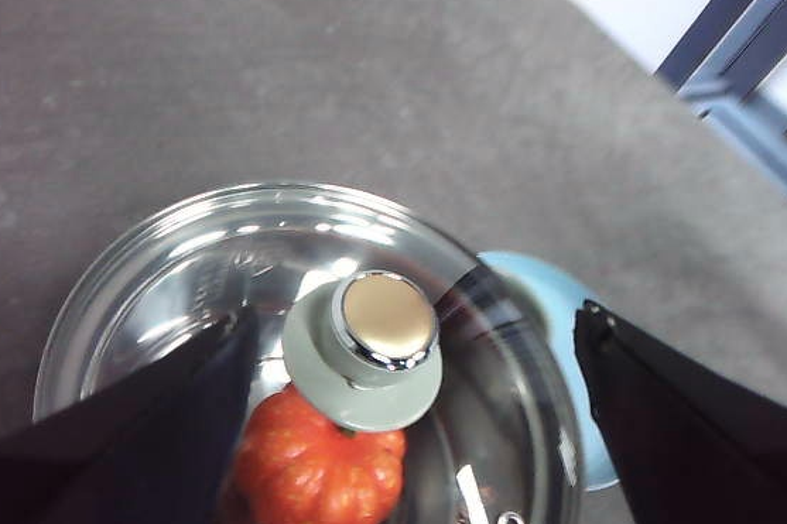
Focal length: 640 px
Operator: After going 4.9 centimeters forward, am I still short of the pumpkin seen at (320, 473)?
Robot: yes
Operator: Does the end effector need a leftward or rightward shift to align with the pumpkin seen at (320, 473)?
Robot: To center on the pumpkin seen at (320, 473), the arm must translate left.
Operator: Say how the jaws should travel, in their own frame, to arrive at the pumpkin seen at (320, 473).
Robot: Using the gripper's own axes, the move from the fingertips to the pumpkin seen at (320, 473) is 4.3 centimeters left, 14.1 centimeters down and 10.5 centimeters forward.
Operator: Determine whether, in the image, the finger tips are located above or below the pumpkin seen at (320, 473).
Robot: The finger tips appear above the pumpkin seen at (320, 473) in the image.
